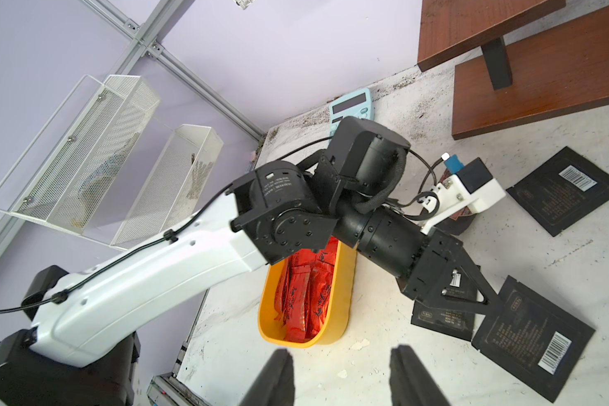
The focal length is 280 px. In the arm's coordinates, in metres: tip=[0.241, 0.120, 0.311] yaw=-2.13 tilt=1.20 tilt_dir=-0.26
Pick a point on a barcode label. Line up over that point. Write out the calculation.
Barcode label: at (560, 342)
Where the gripper would land: (512, 404)
Gap right in the picture ~ 0.061 m
Gap up in the picture ~ 0.048 m
Picture right, in the arm's axes = (cos(yaw), sin(yaw)) = (cos(-2.13), sin(-2.13)) = (-0.531, -0.848)
Picture up, in the arm's axes = (-sin(yaw), cos(yaw)) = (0.848, -0.531)
Move = gap right * picture right + gap up * picture up = 0.061 * (-0.531, -0.848) + 0.048 * (0.848, -0.531) = (0.008, -0.077) m
New position = tip + move = (0.241, 0.120) + (0.008, -0.077) = (0.249, 0.043) m
Distance to move = sqrt(0.008**2 + (-0.077)**2) = 0.077 m
Lined up before moving (within 0.02 m)? 0.077 >= 0.02, so no
